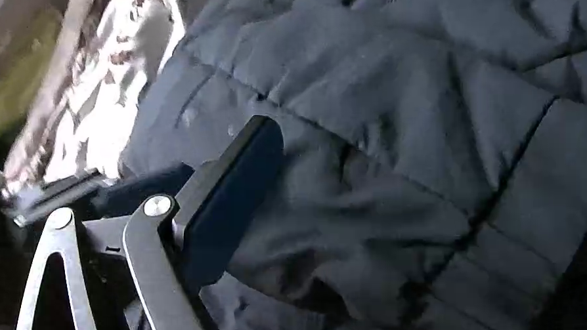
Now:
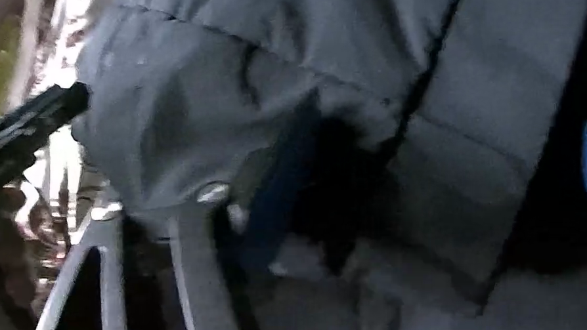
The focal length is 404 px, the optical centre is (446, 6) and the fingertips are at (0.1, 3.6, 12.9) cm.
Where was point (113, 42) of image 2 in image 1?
[193, 98]
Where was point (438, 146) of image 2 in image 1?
[497, 246]
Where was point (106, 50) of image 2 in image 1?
[186, 105]
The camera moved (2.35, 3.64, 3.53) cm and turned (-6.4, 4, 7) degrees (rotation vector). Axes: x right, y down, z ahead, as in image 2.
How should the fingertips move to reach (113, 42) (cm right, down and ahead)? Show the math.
Match in image 1: (193, 98)
Lens distortion: too large to triangulate
Depth: about 16.6 cm
Right of the camera: about -18.5 cm
Down from the camera: about 2.0 cm
From the fingertips = (right, down, depth) - fingertips = (-18.5, 2.0, 16.6) - (0.1, 3.6, 12.9) = (-18.6, -1.6, 3.7) cm
Between the fingers? no
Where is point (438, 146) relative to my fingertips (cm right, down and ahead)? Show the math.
Match in image 1: (497, 246)
Lens distortion: too large to triangulate
Depth: about 10.4 cm
Right of the camera: about -0.2 cm
Down from the camera: about 3.8 cm
From the fingertips = (right, down, depth) - fingertips = (-0.2, 3.8, 10.4) - (0.1, 3.6, 12.9) = (-0.3, 0.2, -2.5) cm
Between the fingers? yes
